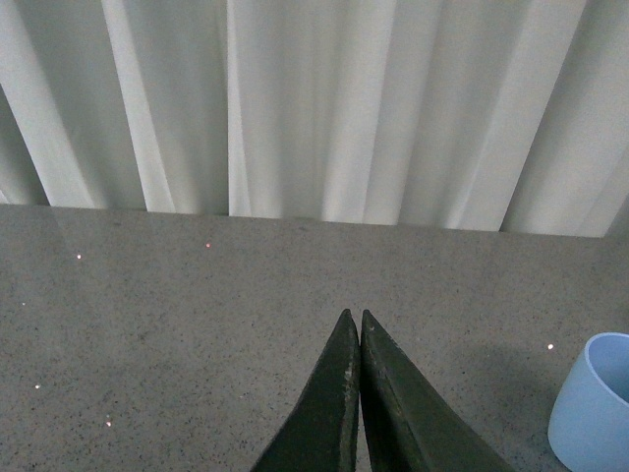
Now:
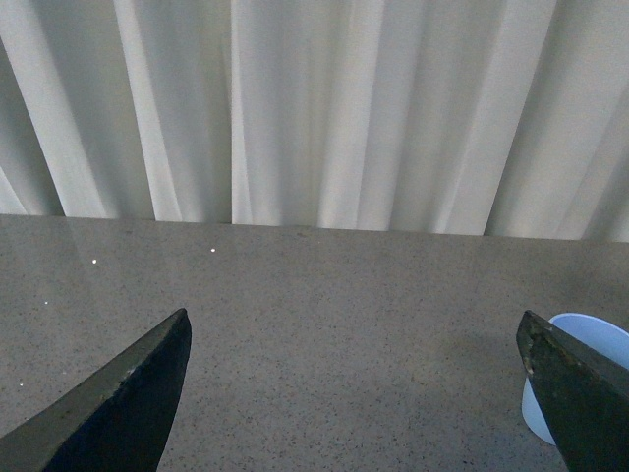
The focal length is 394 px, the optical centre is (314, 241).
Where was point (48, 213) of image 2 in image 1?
[31, 202]
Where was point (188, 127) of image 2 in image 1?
[180, 110]
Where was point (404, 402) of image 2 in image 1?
hidden
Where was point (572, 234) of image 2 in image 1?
[597, 230]
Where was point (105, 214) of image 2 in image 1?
[93, 204]
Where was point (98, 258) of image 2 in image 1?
[83, 253]
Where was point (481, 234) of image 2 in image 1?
[497, 230]
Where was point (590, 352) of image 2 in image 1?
on the gripper
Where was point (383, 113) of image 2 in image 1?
[395, 97]
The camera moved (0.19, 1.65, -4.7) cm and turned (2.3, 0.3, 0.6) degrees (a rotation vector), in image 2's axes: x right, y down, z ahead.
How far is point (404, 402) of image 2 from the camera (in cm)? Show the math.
In image 1: hidden, so can't triangulate
Estimated depth ≈ 38.5 cm
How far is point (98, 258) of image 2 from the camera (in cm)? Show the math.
In image 1: (83, 253)
Lens distortion: small
Without the rotation = (83, 253) rotated by (-2.3, -0.3, -0.6) degrees = (80, 271)
Disparity in x = 80 - 98 = -18 px
Pixels from centre = 80 - 314 = -234 px
Depth = (focal length × move right - pixels from centre × move ahead) / disparity = (394 × 0.19 - (-234) × (-4.7)) / (-18) = (74.86 - 1099.8) / (-18) = -1024.94 / (-18) = 56.9 cm
